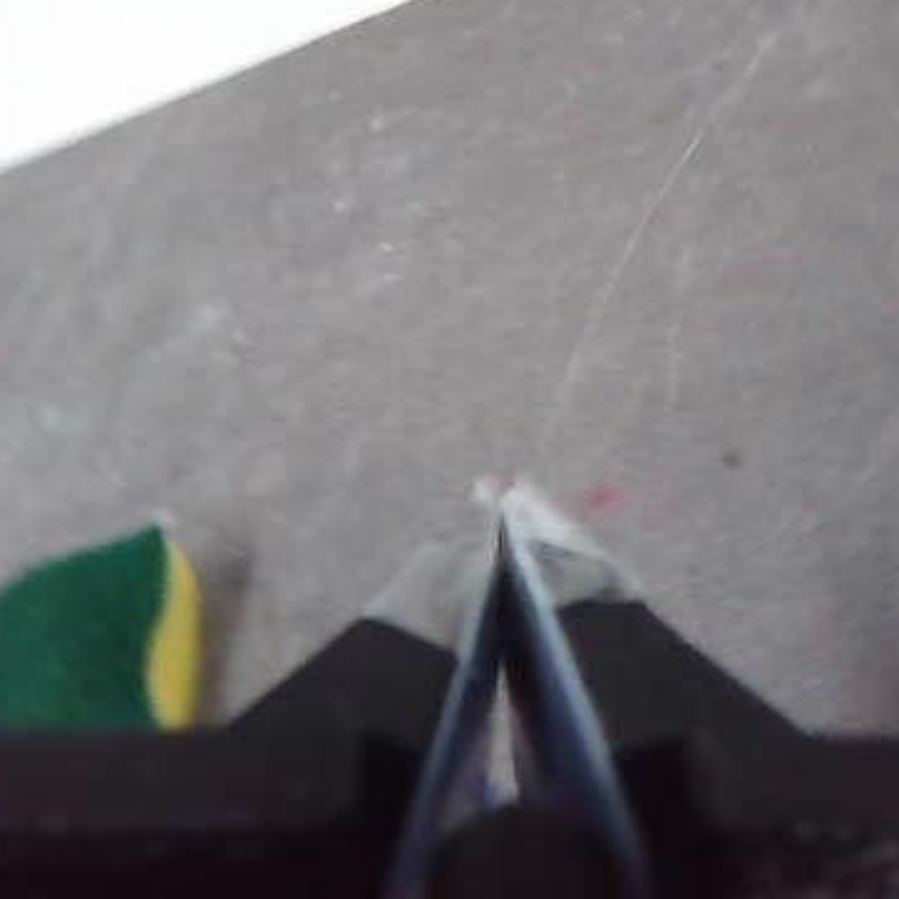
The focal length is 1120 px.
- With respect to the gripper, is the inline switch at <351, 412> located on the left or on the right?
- No inline switch visible
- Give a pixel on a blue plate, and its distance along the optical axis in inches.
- Not found
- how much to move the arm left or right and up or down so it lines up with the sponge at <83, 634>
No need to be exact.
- Left: 4 inches / down: 5 inches
